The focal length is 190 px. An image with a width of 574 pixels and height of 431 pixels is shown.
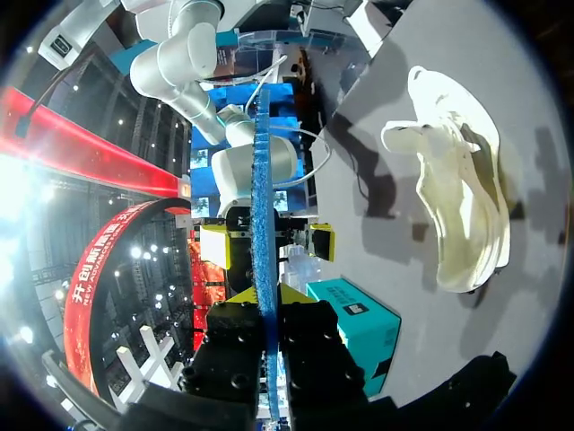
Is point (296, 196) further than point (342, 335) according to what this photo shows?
Yes

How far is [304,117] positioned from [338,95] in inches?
35.51

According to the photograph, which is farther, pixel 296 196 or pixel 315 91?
pixel 315 91

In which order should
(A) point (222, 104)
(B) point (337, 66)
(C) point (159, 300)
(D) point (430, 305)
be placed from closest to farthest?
(D) point (430, 305), (B) point (337, 66), (A) point (222, 104), (C) point (159, 300)

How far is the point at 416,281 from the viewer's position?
0.929ft

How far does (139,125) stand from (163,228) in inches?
139.14

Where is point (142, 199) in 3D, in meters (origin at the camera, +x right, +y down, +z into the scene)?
(-4.274, -0.444, 4.789)

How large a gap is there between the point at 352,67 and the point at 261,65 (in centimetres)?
471.7

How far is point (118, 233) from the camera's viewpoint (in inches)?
133.15

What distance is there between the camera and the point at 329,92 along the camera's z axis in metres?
2.211

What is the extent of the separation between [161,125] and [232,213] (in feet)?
24.068

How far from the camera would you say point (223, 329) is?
69 mm

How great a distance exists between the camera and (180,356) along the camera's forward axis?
486.7 cm

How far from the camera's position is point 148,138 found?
15.735ft

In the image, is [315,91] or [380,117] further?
[315,91]

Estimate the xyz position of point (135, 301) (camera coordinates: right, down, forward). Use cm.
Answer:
(-409.7, 249.0, 383.7)

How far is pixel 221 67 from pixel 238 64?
59.5cm

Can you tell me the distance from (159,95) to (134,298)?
5818 mm

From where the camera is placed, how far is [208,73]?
283 millimetres

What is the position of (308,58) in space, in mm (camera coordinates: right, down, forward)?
(553, -2992, 2726)

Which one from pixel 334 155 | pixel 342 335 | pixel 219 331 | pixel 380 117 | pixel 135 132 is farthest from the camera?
pixel 135 132

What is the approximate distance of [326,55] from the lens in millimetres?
2001
